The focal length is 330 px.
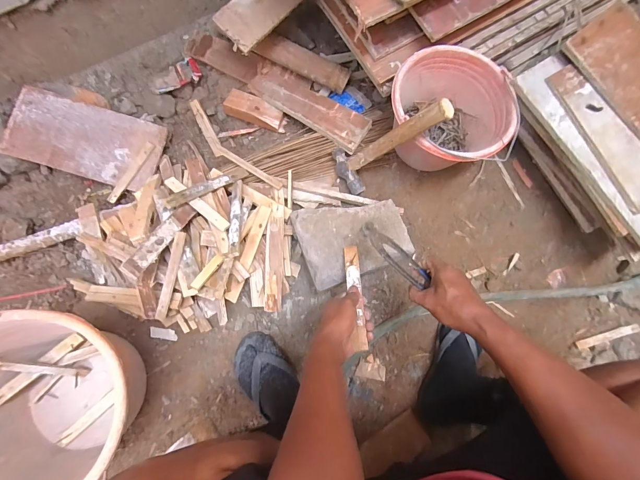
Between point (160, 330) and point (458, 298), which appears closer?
point (458, 298)

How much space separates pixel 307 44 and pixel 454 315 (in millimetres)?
772

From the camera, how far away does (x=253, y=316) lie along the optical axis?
0.70 meters

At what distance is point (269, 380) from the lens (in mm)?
642

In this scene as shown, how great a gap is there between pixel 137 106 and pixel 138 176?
19.5 cm

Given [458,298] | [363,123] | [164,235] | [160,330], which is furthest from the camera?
[363,123]

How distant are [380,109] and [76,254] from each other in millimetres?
795

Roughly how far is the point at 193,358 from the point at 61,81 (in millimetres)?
727

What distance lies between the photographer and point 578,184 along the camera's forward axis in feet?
2.30

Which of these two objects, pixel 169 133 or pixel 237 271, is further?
pixel 169 133

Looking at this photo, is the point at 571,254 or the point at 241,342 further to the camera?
the point at 571,254

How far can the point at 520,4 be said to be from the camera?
0.74 m

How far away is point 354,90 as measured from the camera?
2.720 feet

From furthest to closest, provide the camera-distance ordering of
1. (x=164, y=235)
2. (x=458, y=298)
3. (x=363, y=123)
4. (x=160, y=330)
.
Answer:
1. (x=363, y=123)
2. (x=160, y=330)
3. (x=164, y=235)
4. (x=458, y=298)

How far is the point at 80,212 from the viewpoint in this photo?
70.5cm

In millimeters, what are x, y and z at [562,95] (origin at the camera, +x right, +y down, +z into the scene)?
(487, -290, 662)

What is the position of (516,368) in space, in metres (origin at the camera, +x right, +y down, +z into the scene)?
(0.226, 0.148, 0.380)

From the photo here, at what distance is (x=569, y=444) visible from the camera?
1.061ft

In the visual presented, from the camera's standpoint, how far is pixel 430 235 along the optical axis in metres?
0.78

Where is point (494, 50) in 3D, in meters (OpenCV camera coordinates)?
(0.415, -0.453, 0.786)

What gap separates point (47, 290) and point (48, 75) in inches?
19.74

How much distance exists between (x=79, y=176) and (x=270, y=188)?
45.2cm

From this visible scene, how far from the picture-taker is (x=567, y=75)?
669mm
